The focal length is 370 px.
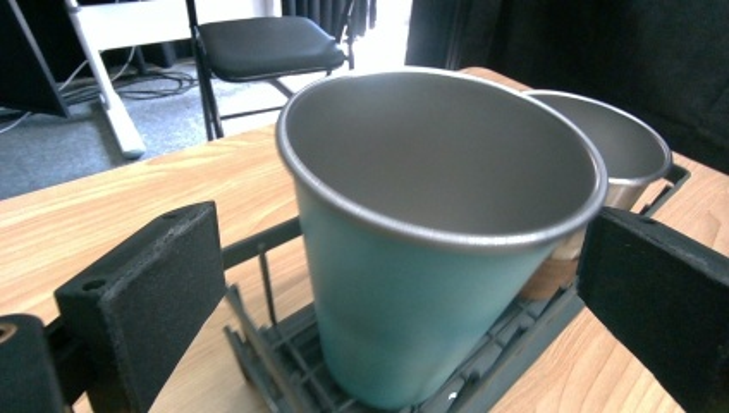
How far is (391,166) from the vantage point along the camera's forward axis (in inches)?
5.81

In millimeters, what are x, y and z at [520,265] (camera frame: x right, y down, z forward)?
(34, 13, 80)

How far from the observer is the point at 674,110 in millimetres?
1025

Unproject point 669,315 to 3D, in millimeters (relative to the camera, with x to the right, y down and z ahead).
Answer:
(56, 20, 67)

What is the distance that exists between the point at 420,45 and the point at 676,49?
0.83m

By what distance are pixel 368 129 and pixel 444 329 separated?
74 mm

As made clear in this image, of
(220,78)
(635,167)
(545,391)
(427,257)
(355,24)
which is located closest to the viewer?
(427,257)

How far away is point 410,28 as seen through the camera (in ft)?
4.86

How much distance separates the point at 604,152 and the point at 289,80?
177.3cm

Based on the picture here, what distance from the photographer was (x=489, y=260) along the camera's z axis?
0.240 ft

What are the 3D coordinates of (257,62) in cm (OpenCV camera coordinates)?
(-26.5, -35.9, 93.0)

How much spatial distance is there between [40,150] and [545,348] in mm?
1685

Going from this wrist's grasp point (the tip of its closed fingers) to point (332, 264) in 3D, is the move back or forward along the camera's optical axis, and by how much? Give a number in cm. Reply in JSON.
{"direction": "back", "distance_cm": 2.0}

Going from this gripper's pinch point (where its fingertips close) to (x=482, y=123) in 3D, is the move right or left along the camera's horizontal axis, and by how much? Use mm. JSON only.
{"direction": "right", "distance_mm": 31}

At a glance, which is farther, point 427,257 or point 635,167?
point 635,167

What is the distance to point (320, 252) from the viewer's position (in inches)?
3.73

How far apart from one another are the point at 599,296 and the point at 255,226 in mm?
244

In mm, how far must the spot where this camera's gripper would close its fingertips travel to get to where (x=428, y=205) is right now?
48

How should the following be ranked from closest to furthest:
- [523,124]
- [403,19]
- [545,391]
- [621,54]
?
[523,124], [545,391], [621,54], [403,19]

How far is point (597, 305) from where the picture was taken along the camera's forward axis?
0.08 metres

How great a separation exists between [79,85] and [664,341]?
206.0 cm

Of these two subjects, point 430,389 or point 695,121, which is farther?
point 695,121

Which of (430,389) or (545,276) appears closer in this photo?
(430,389)

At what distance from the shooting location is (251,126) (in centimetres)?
146.4

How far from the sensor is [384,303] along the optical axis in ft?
0.29

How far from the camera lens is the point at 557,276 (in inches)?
7.28

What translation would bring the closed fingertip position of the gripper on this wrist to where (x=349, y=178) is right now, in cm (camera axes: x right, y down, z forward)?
(-1.6, -1.7, 3.1)
